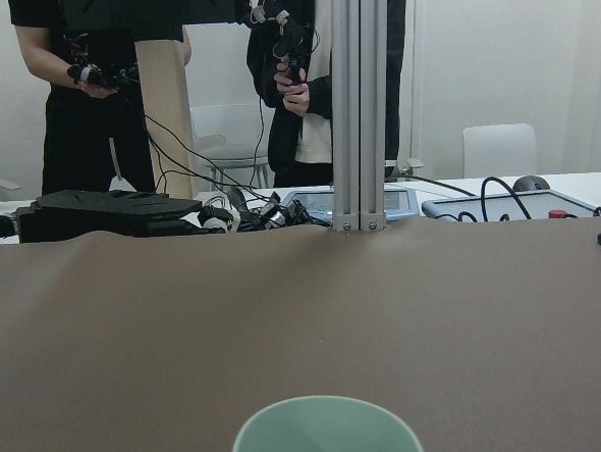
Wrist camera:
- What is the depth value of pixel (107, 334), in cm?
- Around 40.1 cm
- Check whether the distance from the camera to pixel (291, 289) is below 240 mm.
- No
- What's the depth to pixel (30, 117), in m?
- Around 2.437 m
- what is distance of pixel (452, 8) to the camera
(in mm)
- Around 2367 mm
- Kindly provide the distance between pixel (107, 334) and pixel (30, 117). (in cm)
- Around 247.0 cm
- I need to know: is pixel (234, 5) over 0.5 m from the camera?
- Yes
